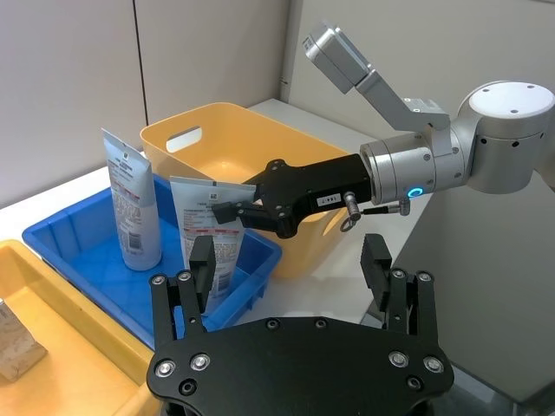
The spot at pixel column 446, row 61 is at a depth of 73.0 centimeters.
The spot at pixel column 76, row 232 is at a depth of 42.6 centimeters.
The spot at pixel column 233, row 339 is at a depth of 11.8 centimeters.
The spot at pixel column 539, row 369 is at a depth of 98.6 centimeters.
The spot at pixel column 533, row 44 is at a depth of 64.0 centimeters.
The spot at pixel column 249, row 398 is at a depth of 10.1 centimeters.
